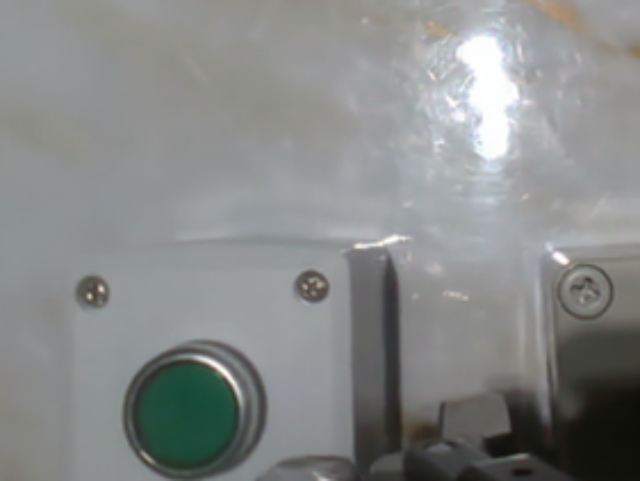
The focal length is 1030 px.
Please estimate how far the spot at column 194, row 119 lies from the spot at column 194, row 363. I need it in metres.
0.106 meters.
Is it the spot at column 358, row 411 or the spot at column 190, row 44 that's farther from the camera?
The spot at column 190, row 44.
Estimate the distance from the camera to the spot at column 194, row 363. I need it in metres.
0.239 meters.
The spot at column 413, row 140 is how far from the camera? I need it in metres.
0.310 meters.
